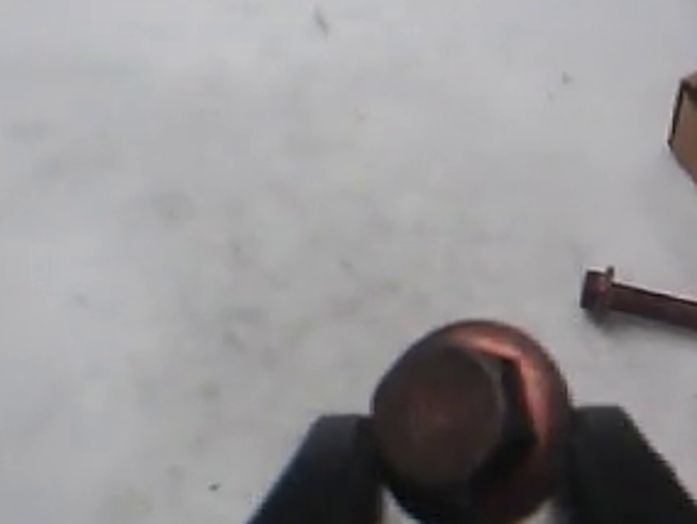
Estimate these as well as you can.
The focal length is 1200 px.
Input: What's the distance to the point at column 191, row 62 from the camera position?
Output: 49.8 cm
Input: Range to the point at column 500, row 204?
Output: 45.4 cm
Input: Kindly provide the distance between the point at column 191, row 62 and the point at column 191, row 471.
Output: 17.5 cm
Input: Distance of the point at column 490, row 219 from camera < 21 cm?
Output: nope
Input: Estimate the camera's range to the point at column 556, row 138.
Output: 46.8 cm
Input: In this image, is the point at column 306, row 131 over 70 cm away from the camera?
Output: nope
